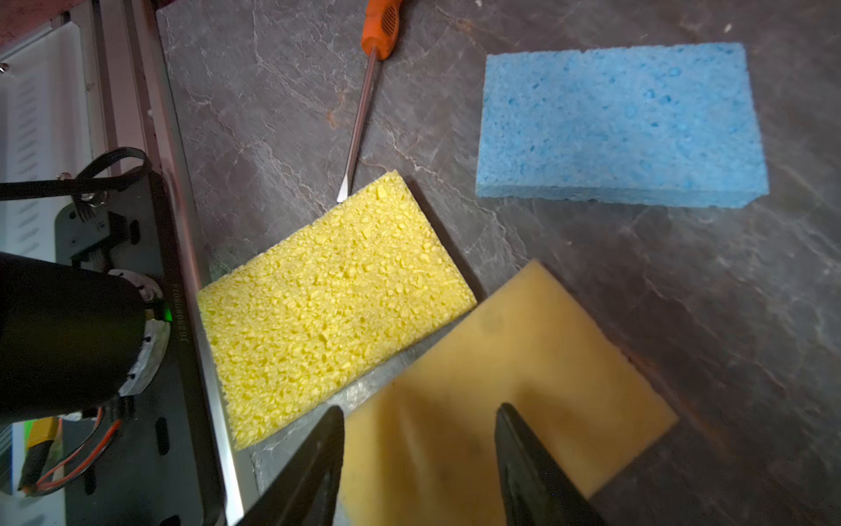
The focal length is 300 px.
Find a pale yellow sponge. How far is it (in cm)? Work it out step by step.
Position in the image: (351, 289)
Opposite edges: (218, 373), (436, 236)
Size in pixels = sqrt((436 - 218)^2 + (373 - 236)^2) = 257 px
Real size: about 11.9 cm
Distance = focal length * real size / size in pixels = 300 * 11.9 / 257 = 13.9 cm
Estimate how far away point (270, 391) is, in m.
0.13
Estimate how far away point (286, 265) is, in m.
0.15
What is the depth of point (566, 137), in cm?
14.3
